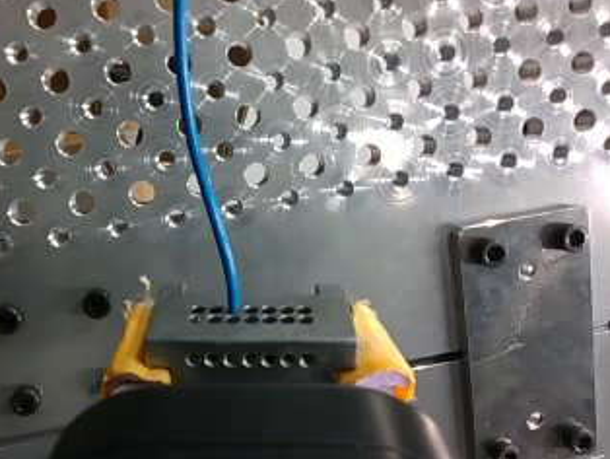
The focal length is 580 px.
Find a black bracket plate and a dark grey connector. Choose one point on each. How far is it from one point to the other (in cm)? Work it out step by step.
Black bracket plate: pixel (521, 325), depth: about 21.9 cm
Dark grey connector: pixel (251, 329), depth: about 11.4 cm
Gap across the image: about 10.4 cm
Depth gap = 21.9 - 11.4 = 10.5 cm
Distance = sqrt(gap across the image^2 + depth gap^2) = sqrt(10.4^2 + 10.5^2) = 14.8 cm
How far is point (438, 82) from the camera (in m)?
0.203
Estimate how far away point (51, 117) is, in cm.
19.1
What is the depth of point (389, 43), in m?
0.198
